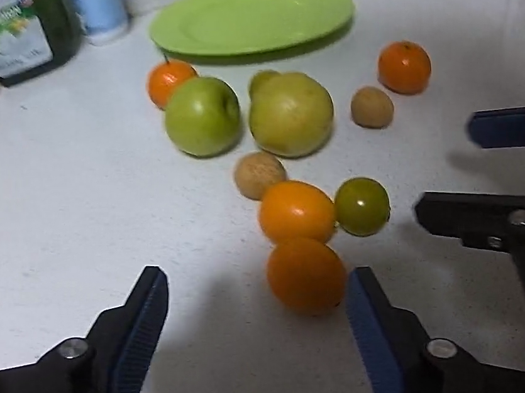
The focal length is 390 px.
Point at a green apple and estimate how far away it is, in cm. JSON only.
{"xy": [202, 115], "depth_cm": 22.3}
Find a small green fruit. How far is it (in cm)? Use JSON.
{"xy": [362, 206], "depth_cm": 17.9}
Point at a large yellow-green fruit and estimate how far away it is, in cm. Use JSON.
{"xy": [291, 114], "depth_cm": 21.4}
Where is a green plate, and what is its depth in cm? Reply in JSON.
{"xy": [252, 17], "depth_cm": 41.4}
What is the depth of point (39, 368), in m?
0.064
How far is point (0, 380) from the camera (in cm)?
6.4
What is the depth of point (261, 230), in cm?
18.5
